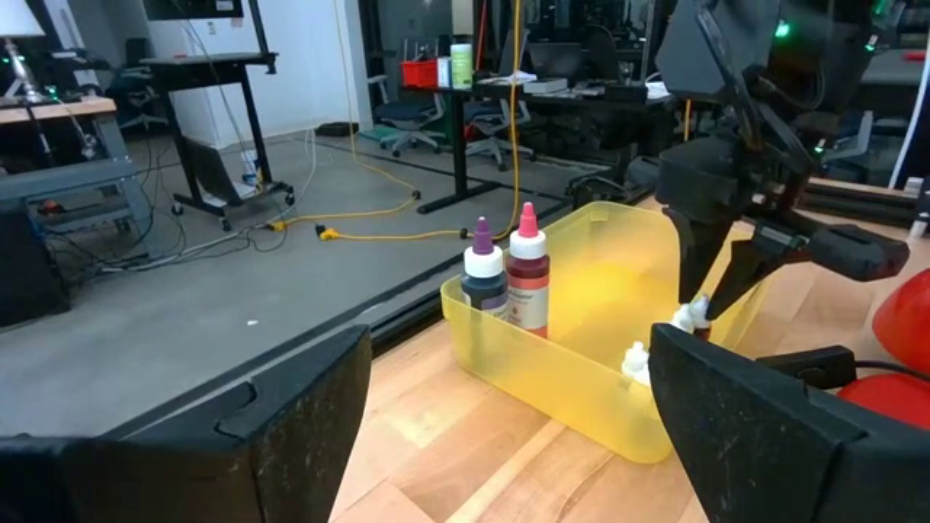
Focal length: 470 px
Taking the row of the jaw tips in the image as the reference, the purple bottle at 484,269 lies above it.
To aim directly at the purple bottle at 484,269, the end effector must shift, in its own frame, down.
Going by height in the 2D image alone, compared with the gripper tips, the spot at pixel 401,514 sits lower.
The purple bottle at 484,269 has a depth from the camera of 33.5 cm.
